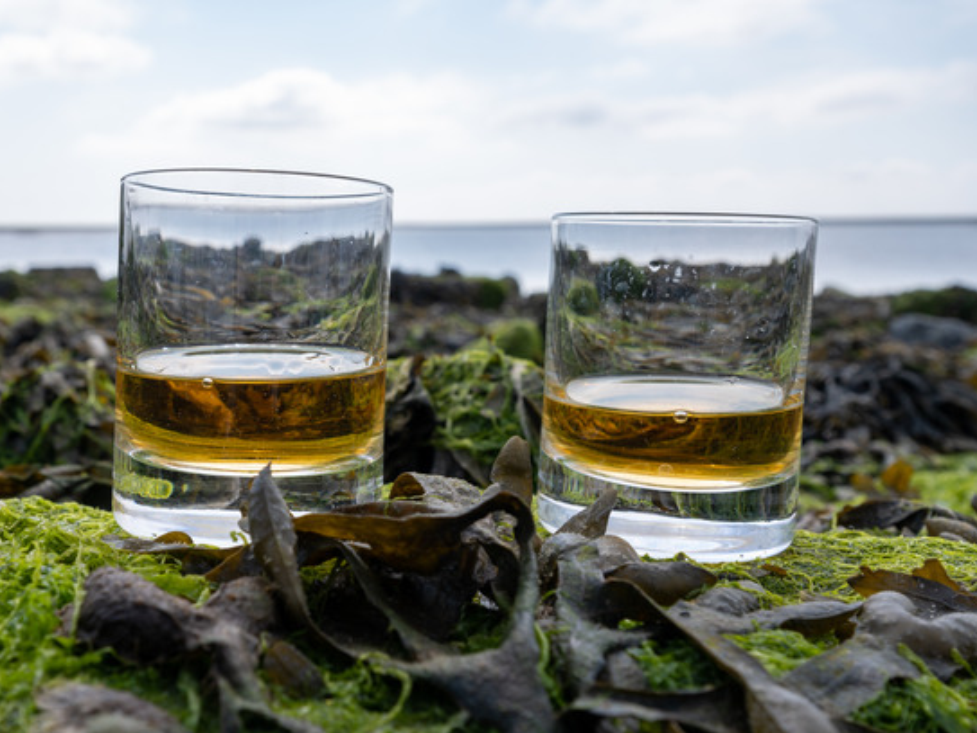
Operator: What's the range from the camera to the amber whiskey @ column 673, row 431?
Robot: about 38.2 centimeters
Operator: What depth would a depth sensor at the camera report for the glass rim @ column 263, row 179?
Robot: about 38.4 centimeters
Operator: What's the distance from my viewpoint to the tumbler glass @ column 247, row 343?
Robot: about 38.7 centimeters
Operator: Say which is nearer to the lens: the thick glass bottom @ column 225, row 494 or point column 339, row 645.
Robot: point column 339, row 645
